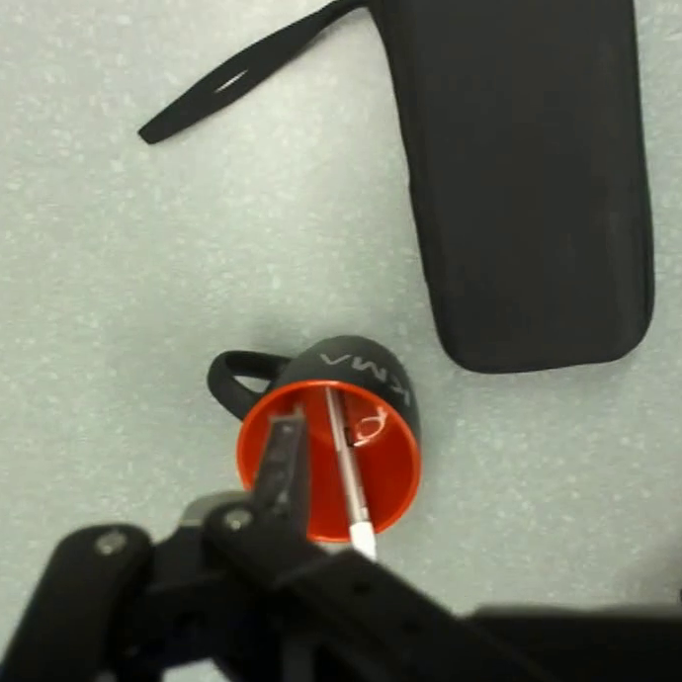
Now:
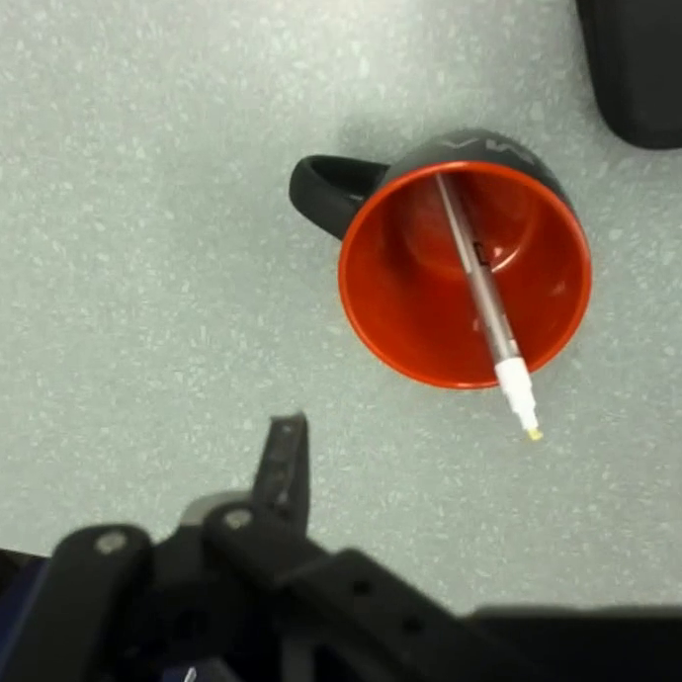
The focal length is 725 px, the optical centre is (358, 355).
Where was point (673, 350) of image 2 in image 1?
[504, 514]
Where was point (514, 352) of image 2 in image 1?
[364, 517]
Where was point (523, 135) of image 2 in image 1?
[392, 344]
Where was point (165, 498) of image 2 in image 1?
hidden
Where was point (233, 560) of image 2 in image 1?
on the gripper
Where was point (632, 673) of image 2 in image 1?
on the gripper
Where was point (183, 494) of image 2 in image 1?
hidden
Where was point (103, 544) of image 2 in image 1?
on the gripper
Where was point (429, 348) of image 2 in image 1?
hidden
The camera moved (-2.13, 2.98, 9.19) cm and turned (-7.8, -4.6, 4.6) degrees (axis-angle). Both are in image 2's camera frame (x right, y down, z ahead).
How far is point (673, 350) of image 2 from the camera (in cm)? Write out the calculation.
Same point in image 1: (504, 514)
Lens distortion: small
Without the rotation = (504, 514) rotated by (7.8, 4.6, -4.6) degrees = (571, 401)
Shift in x = 571 - 673 = -102 px
Pixels from centre = 571 - 358 = 213 px
Depth = (focal length × move right - pixels from centre × move ahead) / shift = (725 × (-2.13) - 213 × 9.19) / (-102) = (-1544.25 - 1957.47) / (-102) = -3501.72 / (-102) = 34.3 cm
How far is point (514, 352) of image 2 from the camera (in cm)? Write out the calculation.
Same point in image 1: (364, 517)
Lens distortion: small
Without the rotation = (364, 517) rotated by (7.8, 4.6, -4.6) degrees = (431, 413)
Shift in x = 431 - 514 = -83 px
Pixels from centre = 431 - 358 = 73 px
Depth = (focal length × move right - pixels from centre × move ahead) / shift = (725 × (-2.13) - 73 × 9.19) / (-83) = (-1544.25 - 670.87) / (-83) = -2215.12 / (-83) = 26.7 cm
